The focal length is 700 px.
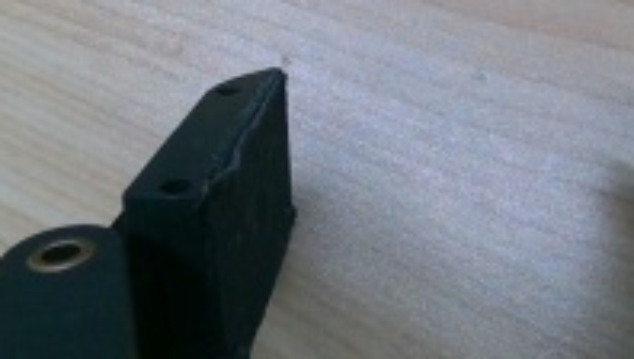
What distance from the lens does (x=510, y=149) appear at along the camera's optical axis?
0.107 m

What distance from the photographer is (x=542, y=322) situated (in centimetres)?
9.6

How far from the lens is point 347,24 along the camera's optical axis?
0.395 ft

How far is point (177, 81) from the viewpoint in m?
0.120

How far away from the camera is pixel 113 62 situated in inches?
4.85

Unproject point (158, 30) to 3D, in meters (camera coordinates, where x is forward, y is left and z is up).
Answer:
(0.125, 0.027, 0.026)

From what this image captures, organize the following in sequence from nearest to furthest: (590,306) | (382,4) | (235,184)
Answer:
(235,184) < (590,306) < (382,4)

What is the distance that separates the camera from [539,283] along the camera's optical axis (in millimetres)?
99

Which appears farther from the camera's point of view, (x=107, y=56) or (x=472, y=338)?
(x=107, y=56)

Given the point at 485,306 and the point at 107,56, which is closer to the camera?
the point at 485,306

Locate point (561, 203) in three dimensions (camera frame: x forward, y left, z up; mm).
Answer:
(103, -37, -4)

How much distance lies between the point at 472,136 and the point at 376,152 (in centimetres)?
1.6

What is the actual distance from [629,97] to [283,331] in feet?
0.215

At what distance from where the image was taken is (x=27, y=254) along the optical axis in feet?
0.221

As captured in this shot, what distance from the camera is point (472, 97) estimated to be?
0.112 m

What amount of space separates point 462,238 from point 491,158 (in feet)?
0.046

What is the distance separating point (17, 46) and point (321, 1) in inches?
2.09

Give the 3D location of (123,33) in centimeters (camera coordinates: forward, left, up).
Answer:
(12.6, 3.3, 2.6)

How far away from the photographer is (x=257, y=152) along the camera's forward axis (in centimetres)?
8.3

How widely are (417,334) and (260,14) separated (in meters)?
0.062

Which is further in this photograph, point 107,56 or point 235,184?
point 107,56

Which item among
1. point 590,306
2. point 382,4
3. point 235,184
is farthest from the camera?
point 382,4
